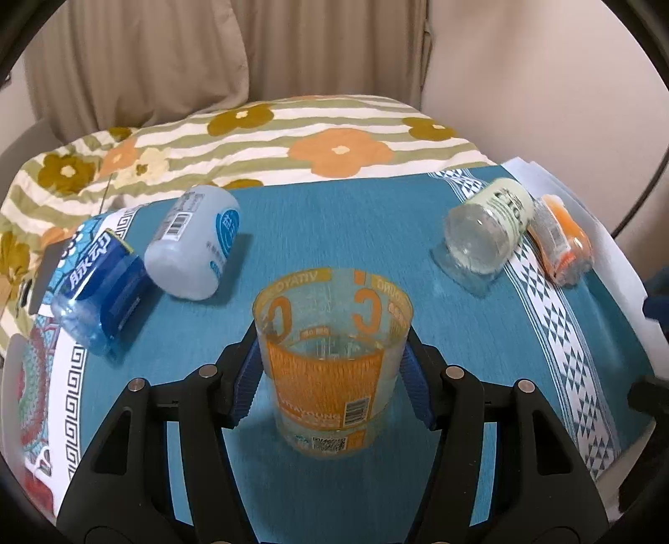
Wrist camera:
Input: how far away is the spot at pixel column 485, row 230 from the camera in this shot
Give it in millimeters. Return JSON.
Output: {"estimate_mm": 164}
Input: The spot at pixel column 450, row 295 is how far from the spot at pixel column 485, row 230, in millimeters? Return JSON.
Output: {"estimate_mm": 59}
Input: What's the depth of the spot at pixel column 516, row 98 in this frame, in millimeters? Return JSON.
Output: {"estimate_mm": 590}
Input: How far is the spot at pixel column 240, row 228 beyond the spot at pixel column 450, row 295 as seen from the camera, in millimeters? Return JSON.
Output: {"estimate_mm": 43}
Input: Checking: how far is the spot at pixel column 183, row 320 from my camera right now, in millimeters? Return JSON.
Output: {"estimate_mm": 169}
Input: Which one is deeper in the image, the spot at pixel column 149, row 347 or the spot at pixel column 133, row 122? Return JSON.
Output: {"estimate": "spot at pixel column 133, row 122"}
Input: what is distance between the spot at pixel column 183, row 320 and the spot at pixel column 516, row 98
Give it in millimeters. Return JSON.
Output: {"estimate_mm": 1044}
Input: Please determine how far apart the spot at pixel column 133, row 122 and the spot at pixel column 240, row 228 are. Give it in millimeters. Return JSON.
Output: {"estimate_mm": 1431}
